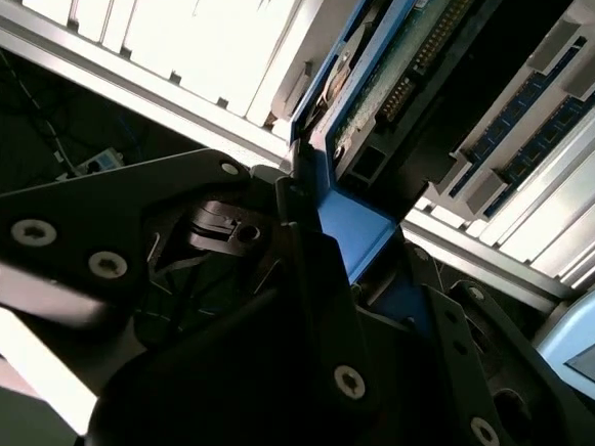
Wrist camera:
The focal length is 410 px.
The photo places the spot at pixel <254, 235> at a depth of 11.2 cm.
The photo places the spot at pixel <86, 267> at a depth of 6.6 cm.
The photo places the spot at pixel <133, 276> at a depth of 6.8 cm.
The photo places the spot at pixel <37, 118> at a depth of 119.6 cm.
